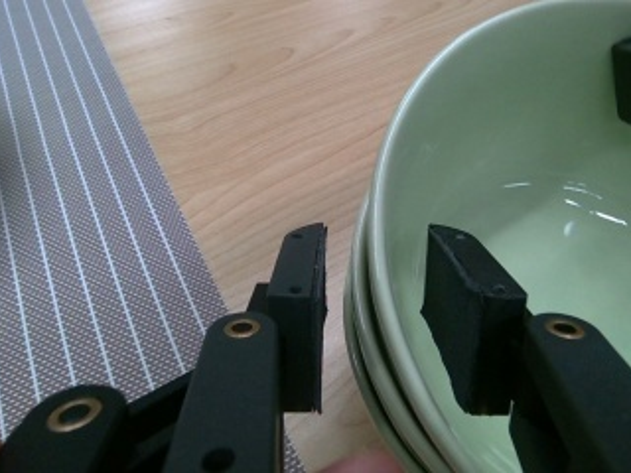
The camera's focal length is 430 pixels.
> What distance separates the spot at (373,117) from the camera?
25.8 centimeters
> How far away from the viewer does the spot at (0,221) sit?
21.4 centimeters
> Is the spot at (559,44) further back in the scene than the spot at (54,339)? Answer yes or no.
No
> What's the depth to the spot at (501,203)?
13.3 centimeters
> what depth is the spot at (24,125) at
25.3 centimeters
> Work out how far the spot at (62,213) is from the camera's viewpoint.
21.6 centimeters
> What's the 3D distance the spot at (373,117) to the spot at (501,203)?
14.1 centimeters
